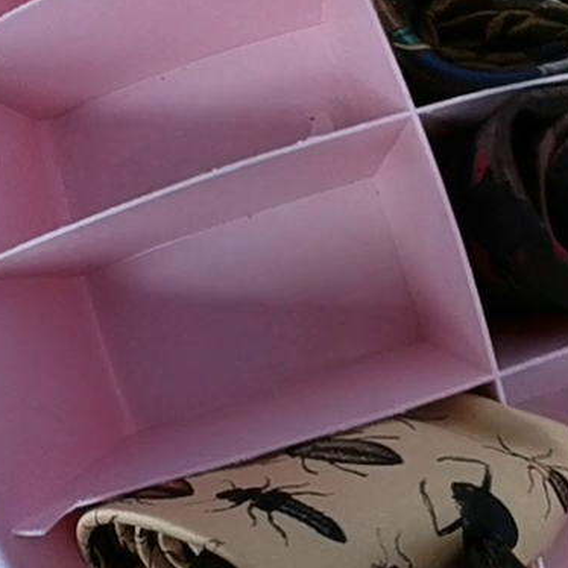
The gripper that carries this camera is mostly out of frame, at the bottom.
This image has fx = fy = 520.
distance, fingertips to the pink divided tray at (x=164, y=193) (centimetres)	8.4
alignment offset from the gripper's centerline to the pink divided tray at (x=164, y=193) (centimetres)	3.9 left, 6.3 up
